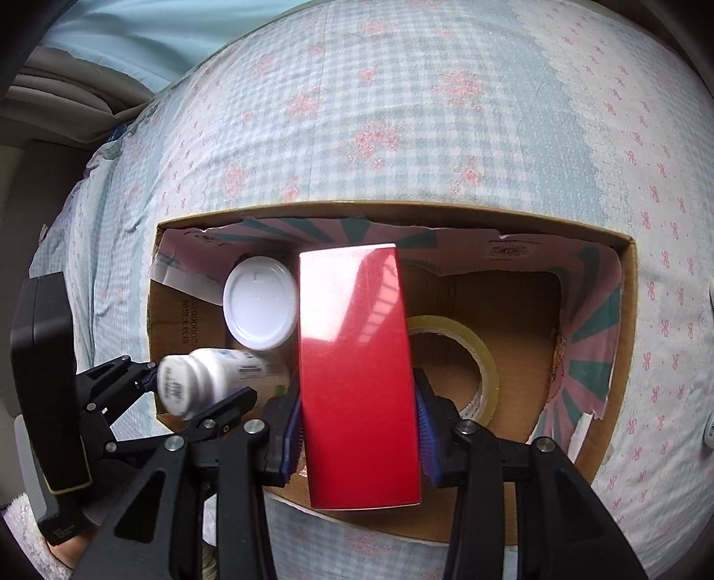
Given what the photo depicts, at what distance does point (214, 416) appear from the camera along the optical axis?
0.132 m

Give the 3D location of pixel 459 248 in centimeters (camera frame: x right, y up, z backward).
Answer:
(5.2, 2.9, -13.0)

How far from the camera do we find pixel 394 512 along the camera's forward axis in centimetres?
12.4

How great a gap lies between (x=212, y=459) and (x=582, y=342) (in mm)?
182

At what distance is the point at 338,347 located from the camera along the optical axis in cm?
10.2

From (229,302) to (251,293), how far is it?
0.081ft

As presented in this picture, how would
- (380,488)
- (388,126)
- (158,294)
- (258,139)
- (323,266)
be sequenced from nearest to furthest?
(380,488) < (323,266) < (158,294) < (388,126) < (258,139)

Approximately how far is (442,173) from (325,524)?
362 mm

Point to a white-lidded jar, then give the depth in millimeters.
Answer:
(261, 307), 186 millimeters

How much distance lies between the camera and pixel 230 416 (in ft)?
0.455

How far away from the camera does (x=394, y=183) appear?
20.6 centimetres

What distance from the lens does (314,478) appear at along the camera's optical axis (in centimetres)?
9.0

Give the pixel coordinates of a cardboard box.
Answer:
(624, 339)

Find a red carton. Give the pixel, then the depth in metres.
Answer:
(357,379), 0.097 metres

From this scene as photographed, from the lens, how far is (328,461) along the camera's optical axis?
0.297 ft

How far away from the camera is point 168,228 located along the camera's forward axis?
0.178 m

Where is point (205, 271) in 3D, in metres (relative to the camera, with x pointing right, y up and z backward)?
(-0.140, 0.031, -0.223)

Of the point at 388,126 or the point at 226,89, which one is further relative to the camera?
the point at 226,89

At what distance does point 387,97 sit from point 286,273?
7.64 inches

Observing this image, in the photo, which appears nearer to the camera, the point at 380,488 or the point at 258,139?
the point at 380,488
